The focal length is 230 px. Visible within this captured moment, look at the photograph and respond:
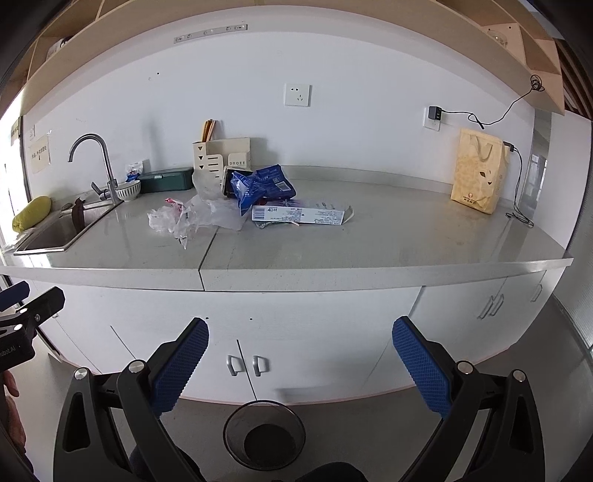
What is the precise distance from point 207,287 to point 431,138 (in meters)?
1.03

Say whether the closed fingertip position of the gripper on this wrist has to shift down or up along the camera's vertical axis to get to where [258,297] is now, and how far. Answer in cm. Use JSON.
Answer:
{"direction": "down", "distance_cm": 4.1}

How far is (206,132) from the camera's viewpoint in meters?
0.72

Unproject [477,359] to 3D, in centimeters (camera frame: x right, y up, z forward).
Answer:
(97.7, -56.7, 86.5)

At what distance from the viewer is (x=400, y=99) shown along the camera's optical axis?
0.70 metres

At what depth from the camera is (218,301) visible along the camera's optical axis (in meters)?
0.41

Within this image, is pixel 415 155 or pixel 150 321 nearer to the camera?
pixel 150 321

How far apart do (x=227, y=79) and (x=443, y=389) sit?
37.65 inches

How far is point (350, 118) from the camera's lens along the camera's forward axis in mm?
756

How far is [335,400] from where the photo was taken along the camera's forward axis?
845 millimetres

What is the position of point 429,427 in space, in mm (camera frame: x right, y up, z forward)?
(593, -781, 684)

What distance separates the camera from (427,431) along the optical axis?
67.0 cm

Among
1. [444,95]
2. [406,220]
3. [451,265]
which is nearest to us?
[451,265]

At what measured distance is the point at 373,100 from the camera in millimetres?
713

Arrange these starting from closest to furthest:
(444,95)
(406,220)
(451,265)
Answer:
1. (451,265)
2. (406,220)
3. (444,95)

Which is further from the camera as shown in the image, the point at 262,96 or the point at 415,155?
the point at 415,155

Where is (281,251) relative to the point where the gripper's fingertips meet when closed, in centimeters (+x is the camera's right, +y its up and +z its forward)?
(-3.1, 4.2, 28.9)

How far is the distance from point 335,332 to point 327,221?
0.26m

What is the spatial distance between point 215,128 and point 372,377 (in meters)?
1.10

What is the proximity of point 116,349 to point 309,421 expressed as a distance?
802mm

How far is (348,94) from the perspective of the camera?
699 millimetres

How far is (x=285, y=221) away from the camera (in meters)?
0.50

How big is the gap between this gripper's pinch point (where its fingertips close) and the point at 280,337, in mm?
397

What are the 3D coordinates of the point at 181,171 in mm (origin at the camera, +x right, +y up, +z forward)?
(-422, 303, 711)

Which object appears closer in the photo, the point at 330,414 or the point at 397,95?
the point at 397,95

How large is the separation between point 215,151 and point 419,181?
86.8 cm

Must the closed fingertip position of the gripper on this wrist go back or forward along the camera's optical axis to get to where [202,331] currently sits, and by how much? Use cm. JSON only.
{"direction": "back", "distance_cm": 1.9}
